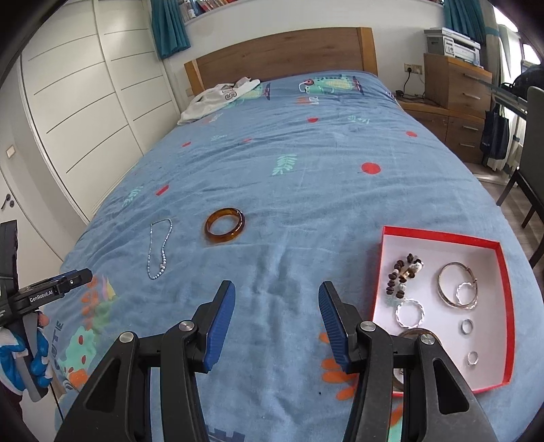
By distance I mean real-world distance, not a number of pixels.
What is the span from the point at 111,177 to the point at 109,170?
2.06 inches

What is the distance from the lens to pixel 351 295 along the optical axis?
0.775ft

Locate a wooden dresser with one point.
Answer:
(456, 92)

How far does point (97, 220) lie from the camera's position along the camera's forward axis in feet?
1.947

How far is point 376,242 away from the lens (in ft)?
0.925

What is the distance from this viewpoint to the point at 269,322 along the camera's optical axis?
23.3 cm

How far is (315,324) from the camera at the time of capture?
0.725 feet

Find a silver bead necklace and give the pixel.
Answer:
[159, 250]

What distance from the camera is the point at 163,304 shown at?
0.932ft

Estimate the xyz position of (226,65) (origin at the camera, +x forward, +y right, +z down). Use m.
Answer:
(1.289, -0.414, -1.368)

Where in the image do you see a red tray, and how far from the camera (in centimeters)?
(444, 238), 21.9 centimeters

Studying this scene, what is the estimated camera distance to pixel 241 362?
0.674ft

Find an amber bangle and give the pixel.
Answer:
[224, 225]

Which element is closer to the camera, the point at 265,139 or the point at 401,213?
the point at 401,213

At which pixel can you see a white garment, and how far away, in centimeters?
(217, 96), 115.5 centimeters

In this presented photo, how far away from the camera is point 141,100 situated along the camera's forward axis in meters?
1.188

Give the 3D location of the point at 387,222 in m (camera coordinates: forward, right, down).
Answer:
(0.300, 0.175, -0.014)

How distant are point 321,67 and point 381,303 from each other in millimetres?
1669

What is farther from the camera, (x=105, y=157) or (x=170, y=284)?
(x=105, y=157)

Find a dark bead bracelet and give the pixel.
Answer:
(403,273)

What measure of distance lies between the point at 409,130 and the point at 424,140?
92 millimetres

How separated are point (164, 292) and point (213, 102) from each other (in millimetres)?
1325

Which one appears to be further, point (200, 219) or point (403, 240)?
point (200, 219)
